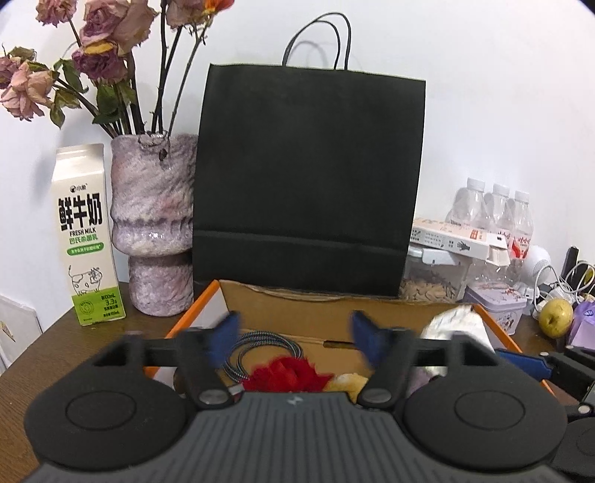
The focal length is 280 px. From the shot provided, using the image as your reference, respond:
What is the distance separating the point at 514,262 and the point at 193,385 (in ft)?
1.741

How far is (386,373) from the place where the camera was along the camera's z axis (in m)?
0.070

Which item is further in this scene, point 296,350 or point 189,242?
point 189,242

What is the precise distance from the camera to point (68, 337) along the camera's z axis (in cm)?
25.4

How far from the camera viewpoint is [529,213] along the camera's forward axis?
0.377m

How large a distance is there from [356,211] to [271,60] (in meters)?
0.262

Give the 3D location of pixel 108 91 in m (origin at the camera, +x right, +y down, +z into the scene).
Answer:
(-0.230, -0.191, 0.242)

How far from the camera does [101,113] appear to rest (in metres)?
0.252

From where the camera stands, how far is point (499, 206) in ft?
1.266

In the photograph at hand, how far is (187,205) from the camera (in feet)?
1.030

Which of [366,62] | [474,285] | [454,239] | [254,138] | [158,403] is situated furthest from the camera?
[474,285]

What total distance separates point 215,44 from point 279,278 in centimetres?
36.5

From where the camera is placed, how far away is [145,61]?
1.086 feet

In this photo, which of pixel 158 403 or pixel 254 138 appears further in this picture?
pixel 254 138

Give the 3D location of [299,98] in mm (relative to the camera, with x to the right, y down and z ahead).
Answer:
(4, -159, 267)

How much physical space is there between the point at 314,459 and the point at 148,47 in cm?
52.7

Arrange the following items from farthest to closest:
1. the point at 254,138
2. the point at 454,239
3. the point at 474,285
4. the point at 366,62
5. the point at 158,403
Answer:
1. the point at 474,285
2. the point at 366,62
3. the point at 454,239
4. the point at 254,138
5. the point at 158,403

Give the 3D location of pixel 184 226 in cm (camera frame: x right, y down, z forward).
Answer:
(-13.6, -2.4, 31.8)

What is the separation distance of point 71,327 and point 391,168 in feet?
1.483

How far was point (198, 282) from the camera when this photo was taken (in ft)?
1.065

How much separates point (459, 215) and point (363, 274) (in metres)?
0.223

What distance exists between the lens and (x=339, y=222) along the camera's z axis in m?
0.302

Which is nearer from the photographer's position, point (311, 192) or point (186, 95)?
point (311, 192)
